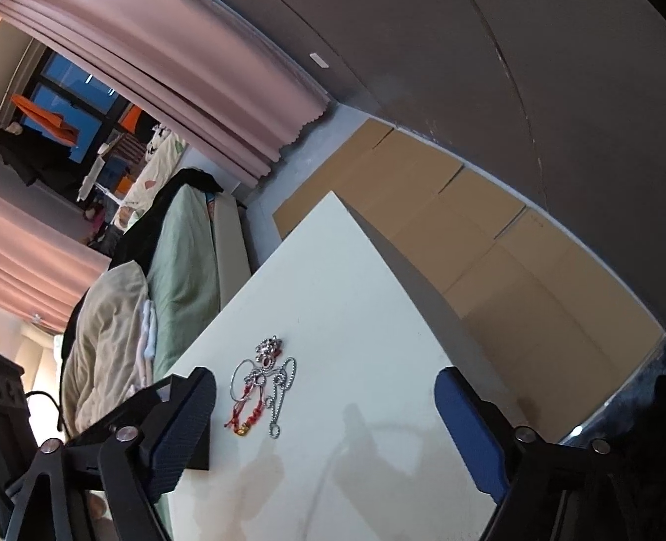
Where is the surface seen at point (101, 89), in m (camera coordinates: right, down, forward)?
(-1.944, -1.609, 1.687)

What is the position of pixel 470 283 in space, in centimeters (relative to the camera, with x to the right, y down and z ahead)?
(31.8, 2.7, 65.2)

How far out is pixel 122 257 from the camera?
112.8 centimetres

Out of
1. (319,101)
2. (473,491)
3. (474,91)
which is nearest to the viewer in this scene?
(473,491)

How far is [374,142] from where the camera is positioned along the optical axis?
119.0 cm

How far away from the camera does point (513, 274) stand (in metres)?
0.590

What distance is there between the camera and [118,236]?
5.369 ft

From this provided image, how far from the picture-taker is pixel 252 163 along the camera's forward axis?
1.590 meters

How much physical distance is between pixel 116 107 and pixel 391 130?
231.9 centimetres

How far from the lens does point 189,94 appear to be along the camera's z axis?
1.231 meters

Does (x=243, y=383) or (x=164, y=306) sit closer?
(x=243, y=383)

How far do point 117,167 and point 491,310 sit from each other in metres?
2.617

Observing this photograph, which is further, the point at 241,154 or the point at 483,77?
the point at 241,154

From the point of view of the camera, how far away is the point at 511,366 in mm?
506

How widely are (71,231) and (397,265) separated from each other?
9.025 feet

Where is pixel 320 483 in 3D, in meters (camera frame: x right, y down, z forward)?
(-0.008, 0.164, 0.194)

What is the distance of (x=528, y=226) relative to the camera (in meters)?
0.606

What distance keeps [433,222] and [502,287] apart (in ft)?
0.928

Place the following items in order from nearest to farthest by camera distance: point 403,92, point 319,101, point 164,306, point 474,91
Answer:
1. point 474,91
2. point 164,306
3. point 403,92
4. point 319,101

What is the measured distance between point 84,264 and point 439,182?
2.118m

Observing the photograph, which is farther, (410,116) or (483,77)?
(410,116)

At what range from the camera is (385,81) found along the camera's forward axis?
0.817 metres

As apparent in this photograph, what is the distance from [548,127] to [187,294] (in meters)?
0.884
